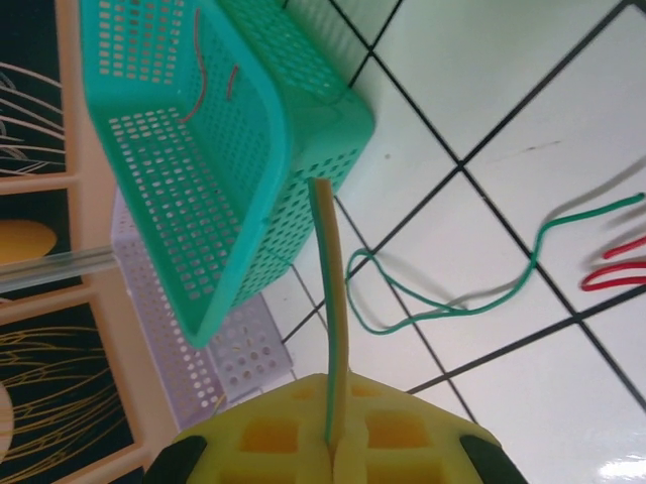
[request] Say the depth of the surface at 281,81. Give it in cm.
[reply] 17.6 centimetres
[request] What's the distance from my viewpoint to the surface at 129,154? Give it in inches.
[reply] 17.2 inches
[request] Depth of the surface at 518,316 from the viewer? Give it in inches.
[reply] 8.7 inches
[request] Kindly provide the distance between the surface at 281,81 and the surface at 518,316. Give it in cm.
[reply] 17.6 centimetres
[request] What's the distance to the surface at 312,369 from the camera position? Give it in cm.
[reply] 40.3 centimetres
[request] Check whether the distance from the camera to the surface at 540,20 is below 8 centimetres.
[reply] no
